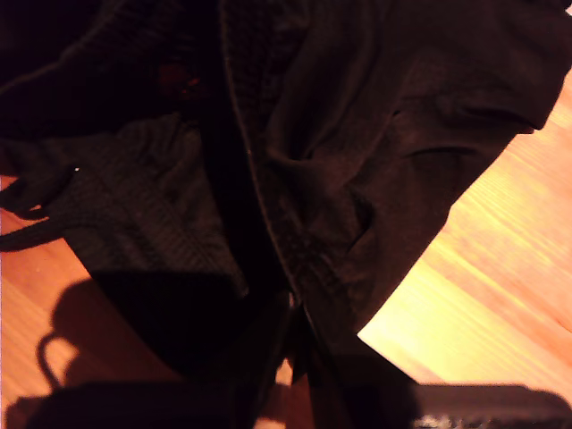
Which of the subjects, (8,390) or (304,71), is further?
(304,71)

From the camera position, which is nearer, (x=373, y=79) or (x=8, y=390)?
(x=8, y=390)

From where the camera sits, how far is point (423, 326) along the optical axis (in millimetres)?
223

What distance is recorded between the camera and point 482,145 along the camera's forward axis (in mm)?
255

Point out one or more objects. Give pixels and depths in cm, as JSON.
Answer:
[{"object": "shorts", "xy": [357, 151], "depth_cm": 23.6}]

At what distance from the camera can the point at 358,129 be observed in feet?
0.79

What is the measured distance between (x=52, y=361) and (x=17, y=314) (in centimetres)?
3.0

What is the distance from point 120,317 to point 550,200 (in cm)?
26.6

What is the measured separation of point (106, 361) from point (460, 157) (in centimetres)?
22.8

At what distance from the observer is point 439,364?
0.713ft

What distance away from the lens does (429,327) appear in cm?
22.4

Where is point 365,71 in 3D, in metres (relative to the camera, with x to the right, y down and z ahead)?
(0.047, -0.089, 0.256)

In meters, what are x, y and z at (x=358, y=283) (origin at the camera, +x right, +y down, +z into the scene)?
(0.036, 0.038, 0.219)

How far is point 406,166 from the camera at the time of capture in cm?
24.5

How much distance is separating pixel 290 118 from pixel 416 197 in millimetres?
88

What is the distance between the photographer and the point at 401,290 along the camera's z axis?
0.23m

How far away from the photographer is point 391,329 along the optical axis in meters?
0.22
